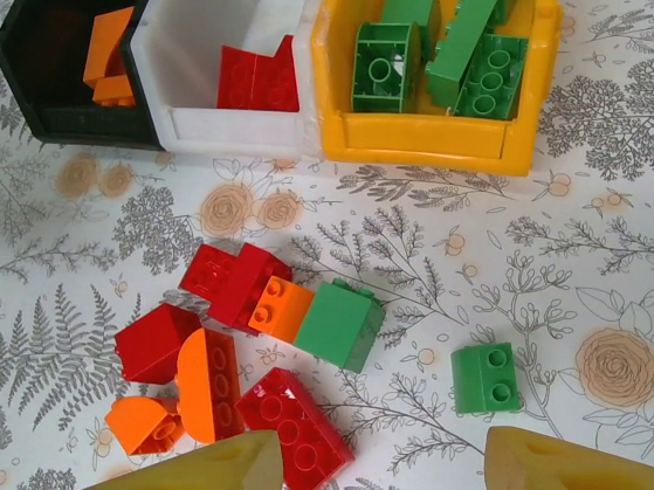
Question: Counting sideways only, which of the green brick near (x=489, y=91) or the orange brick near (x=282, y=308) sits farther from the right side of the frame?
Answer: the orange brick

Question: For someone standing across from the camera and looking straight back at it, is the green brick near (x=489, y=91) to the left or right of the orange brick near (x=282, y=308)?
Answer: left

Question: If the camera wanted to lean toward the yellow container near (x=433, y=138), which way would it lean, left or right?
Answer: right

